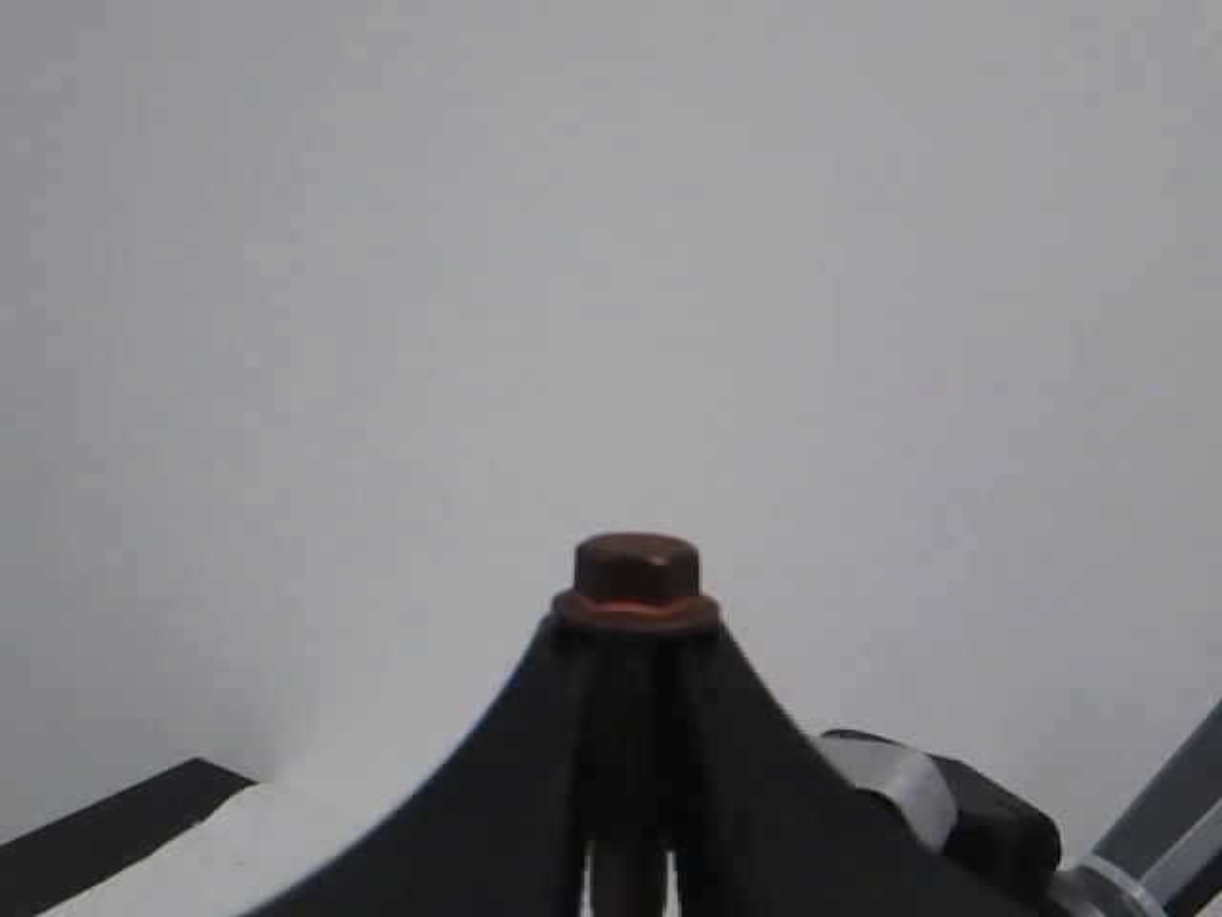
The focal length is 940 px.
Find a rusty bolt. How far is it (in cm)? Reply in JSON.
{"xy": [625, 568], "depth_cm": 10.8}
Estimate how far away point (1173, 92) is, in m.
0.59
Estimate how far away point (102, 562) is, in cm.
84.0
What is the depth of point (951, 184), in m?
0.63
